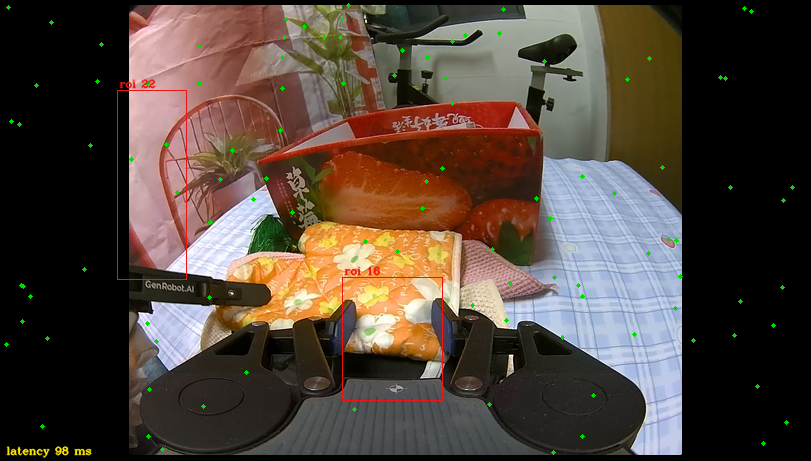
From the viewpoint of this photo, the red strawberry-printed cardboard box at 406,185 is 223 millimeters away.
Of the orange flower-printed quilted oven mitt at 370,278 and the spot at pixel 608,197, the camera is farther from the spot at pixel 608,197.
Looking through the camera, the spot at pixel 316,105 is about 763 millimeters away.
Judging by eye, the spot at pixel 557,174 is 378 millimeters from the camera.
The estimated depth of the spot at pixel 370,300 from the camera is 157 millimeters.
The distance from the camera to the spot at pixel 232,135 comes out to 566 millimeters.
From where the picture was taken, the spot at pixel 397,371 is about 129 millimeters away.
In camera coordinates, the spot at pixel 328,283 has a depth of 181 millimeters.
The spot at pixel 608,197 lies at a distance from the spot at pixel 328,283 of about 401 millimeters.
